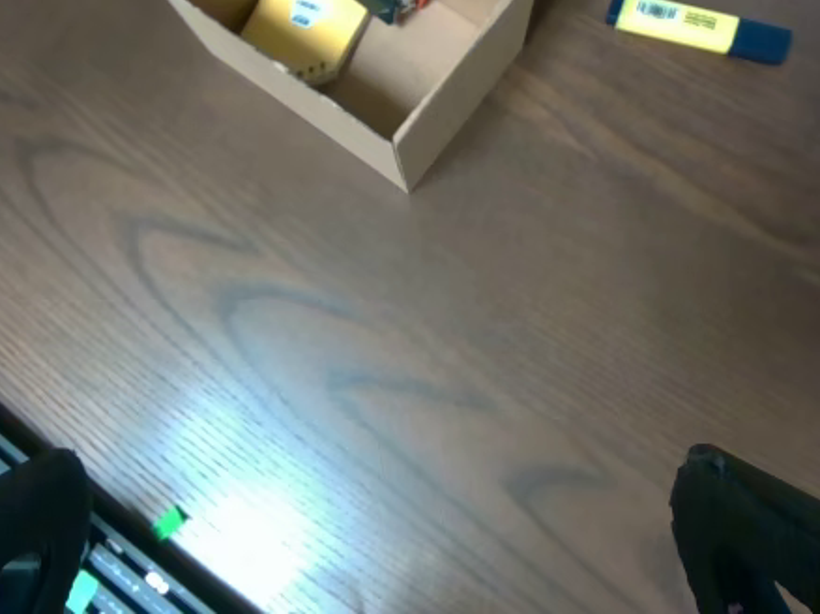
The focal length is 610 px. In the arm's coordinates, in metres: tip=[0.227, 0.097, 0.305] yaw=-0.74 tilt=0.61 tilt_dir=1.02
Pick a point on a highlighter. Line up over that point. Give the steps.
Highlighter: at (659, 17)
Where the gripper would land: (435, 409)
Offset right in the image ~ 0.156 m
Offset up in the image ~ 0.263 m
Image right, in the arm's axes = (cos(yaw), sin(yaw)) = (cos(-0.74), sin(-0.74)) = (0.738, -0.674)
Image up, in the arm's axes = (-sin(yaw), cos(yaw)) = (0.674, 0.738)
Move = offset right * image right + offset up * image up = 0.156 * (0.738, -0.674) + 0.263 * (0.674, 0.738) = (0.292, 0.089) m
New position = tip + move = (0.227, 0.097) + (0.292, 0.089) = (0.519, 0.186) m
Distance to move = sqrt(0.292**2 + 0.089**2) = 0.305 m
Lined up before moving (within 0.02 m)? 0.305 >= 0.02, so no
